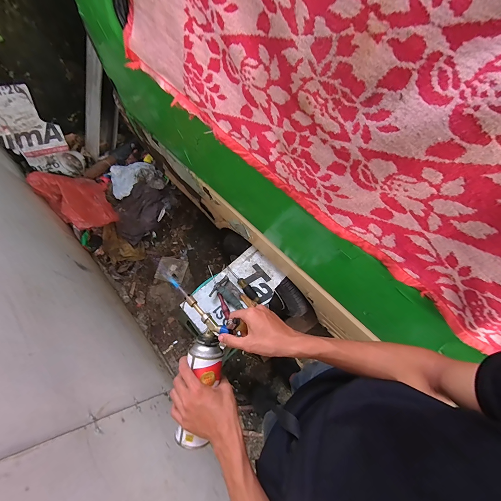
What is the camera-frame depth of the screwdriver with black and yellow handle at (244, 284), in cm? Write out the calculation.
Edge pixels: (227, 266), (258, 304)
True size across the view: about 19.2 cm
Size in pixels = sqrt((258 - 227)^2 + (304 - 266)^2) = 49 px
Focal length: about 260 px
Depth = focal length * true size / size in pixels = 260 * 19.2 / 49 = 101.9 cm
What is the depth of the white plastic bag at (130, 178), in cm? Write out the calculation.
Edge pixels: (111, 187), (162, 174)
True size across the view: about 31.3 cm
Size in pixels = sqrt((162 - 111)^2 + (187 - 174)^2) = 53 px
Depth = focal length * true size / size in pixels = 260 * 31.3 / 53 = 153.5 cm
